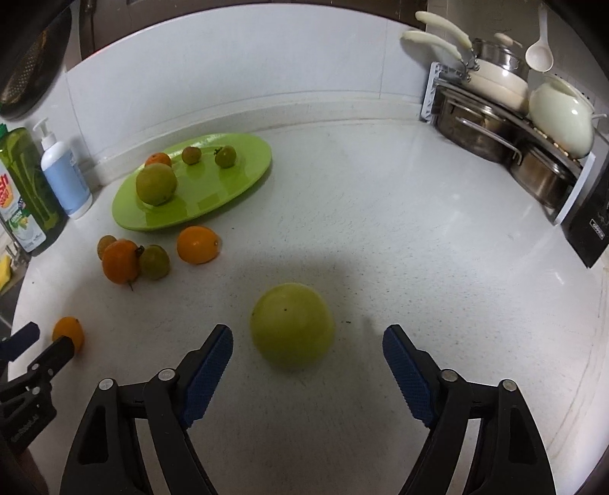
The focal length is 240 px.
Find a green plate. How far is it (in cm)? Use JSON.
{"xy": [206, 186], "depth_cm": 25.4}
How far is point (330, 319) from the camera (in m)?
0.123
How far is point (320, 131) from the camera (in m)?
0.370
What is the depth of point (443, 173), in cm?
29.8
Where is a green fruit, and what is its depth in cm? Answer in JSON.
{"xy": [290, 320], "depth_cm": 11.3}
